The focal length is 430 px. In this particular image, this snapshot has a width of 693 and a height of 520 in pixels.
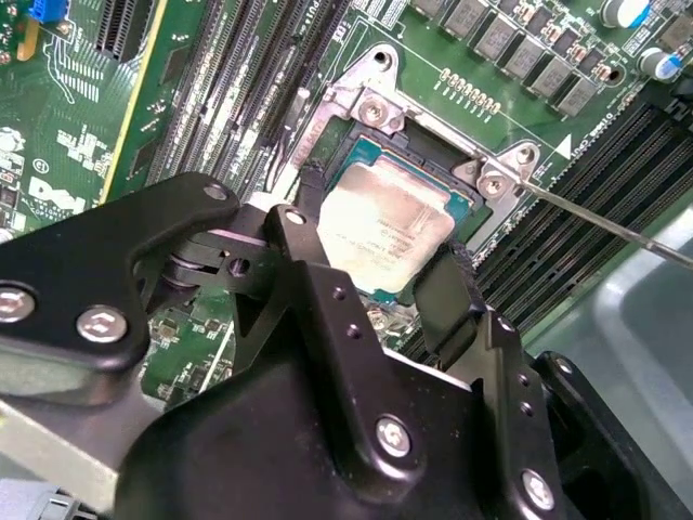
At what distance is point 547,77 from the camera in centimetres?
12.1

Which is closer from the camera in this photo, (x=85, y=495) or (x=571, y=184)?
(x=85, y=495)

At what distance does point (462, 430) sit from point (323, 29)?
0.108 meters

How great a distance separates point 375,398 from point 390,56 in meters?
0.099

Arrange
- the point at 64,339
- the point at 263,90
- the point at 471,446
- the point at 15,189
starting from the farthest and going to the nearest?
1. the point at 15,189
2. the point at 263,90
3. the point at 471,446
4. the point at 64,339

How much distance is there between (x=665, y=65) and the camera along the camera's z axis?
11.7 cm

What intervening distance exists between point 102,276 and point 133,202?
24 mm

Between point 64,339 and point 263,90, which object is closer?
point 64,339

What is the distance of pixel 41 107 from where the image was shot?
0.135 meters

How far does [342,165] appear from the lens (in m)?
0.138

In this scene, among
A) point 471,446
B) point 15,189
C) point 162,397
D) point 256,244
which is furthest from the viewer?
point 162,397

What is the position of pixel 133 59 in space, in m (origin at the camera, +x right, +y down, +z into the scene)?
(-0.063, -0.059, 0.127)

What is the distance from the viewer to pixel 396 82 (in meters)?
0.129

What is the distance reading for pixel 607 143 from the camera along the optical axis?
0.137 m

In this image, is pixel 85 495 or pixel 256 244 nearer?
pixel 85 495

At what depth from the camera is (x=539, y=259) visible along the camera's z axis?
0.161 metres

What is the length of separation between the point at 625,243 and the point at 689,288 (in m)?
0.025

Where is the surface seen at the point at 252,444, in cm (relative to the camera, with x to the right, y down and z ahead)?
(-1.2, 2.5, 5.8)

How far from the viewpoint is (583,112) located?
13.2cm

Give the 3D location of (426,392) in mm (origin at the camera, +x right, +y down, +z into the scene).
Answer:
(16, 26, 83)

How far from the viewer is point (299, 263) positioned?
0.295ft

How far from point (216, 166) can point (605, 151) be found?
12.8 centimetres

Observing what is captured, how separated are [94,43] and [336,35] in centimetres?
7.1
